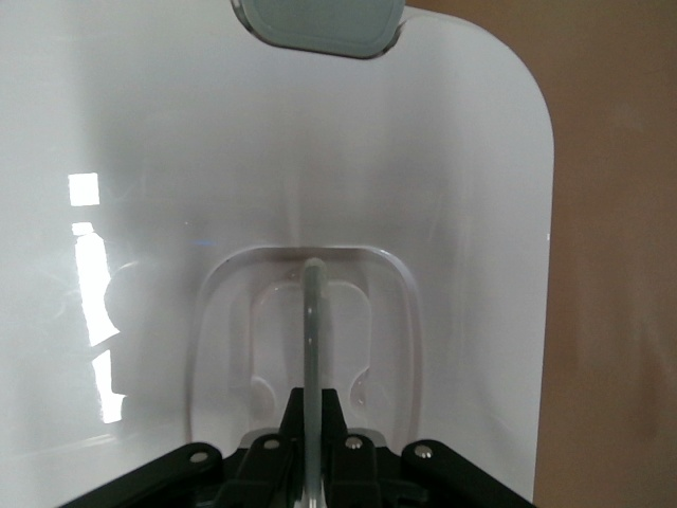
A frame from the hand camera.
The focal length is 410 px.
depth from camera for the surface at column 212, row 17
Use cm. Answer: The surface at column 212, row 17 sits about 16.6 centimetres away.
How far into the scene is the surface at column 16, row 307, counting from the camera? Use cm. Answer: Maybe 15.1 centimetres.
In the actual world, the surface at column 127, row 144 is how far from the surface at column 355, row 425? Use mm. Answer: Looks like 165 millimetres.
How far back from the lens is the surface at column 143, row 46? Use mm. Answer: The depth is 161 millimetres.
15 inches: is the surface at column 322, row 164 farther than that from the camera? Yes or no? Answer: No.
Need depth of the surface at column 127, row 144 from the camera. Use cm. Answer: I'd estimate 16.6 centimetres.
